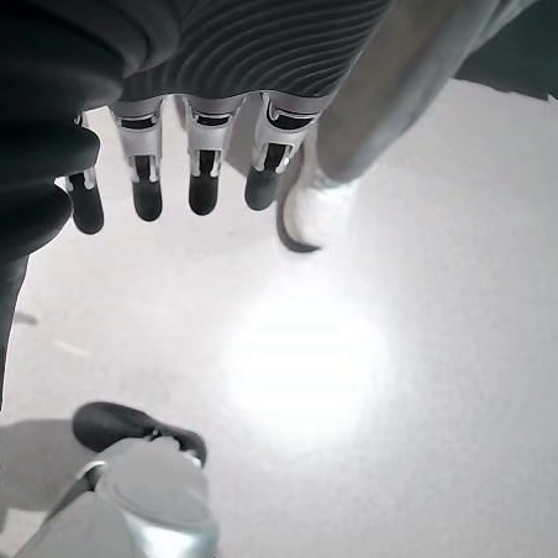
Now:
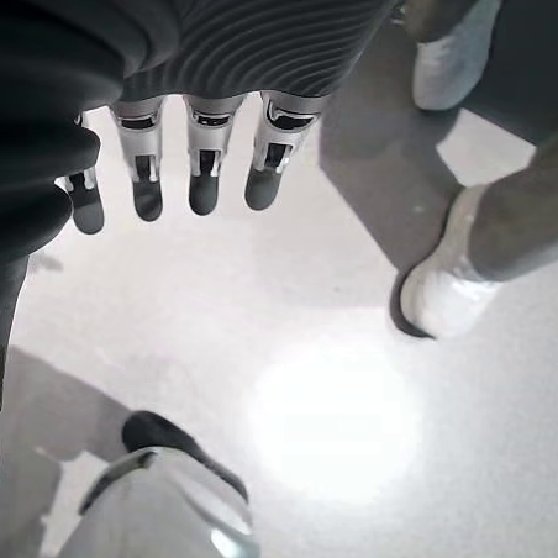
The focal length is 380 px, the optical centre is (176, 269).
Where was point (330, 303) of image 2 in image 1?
[227, 247]
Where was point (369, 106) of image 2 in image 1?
hidden
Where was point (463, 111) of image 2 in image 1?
hidden
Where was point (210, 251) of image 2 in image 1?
[105, 235]
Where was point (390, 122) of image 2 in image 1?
hidden
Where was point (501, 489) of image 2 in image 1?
[414, 357]
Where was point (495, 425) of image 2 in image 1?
[393, 305]
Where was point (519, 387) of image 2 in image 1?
[402, 266]
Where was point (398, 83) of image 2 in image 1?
hidden
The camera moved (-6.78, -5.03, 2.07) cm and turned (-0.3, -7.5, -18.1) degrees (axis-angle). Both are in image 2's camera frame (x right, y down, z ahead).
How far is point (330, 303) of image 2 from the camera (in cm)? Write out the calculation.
Match in image 1: (227, 247)
Lens distortion: small
Corrected for the turn = (227, 247) rotated by (0.3, 7.5, 18.1) degrees = (283, 270)
Parallax in x = 283 - 330 = -47 px
Pixels from centre = 283 - 176 = 107 px
Depth = (focal length * move right - pixels from centre * move ahead) / parallax = (380 * (-6.78) - 107 * 2.07) / (-47) = (-2576.4 - 221.49) / (-47) = -2797.89 / (-47) = 59.5 cm
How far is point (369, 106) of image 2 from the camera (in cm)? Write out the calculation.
Match in image 1: hidden, so can't triangulate
Depth by eye ≈ 66.9 cm
